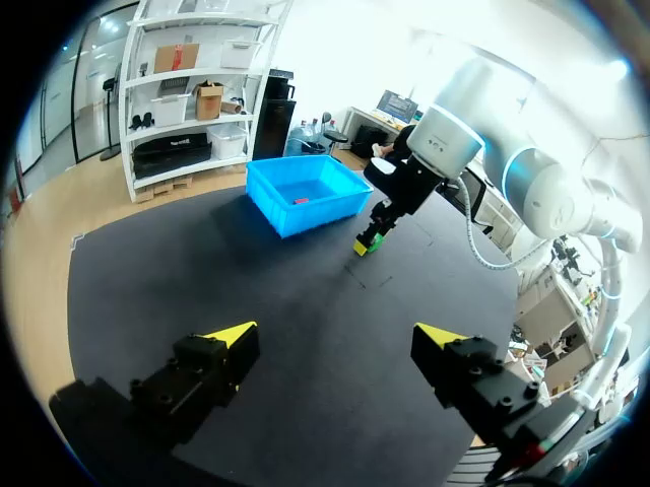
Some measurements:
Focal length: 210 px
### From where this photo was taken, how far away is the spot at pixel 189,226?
315 millimeters.

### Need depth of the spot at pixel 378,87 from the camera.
2414 millimeters.

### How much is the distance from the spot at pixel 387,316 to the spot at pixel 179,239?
366 millimeters.

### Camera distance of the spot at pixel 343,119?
2492 millimeters.

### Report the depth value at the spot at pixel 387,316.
320 millimeters.

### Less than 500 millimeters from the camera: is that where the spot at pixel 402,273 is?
Yes.

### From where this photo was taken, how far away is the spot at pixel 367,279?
361 millimeters.

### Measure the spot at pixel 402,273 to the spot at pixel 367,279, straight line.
87 millimeters.

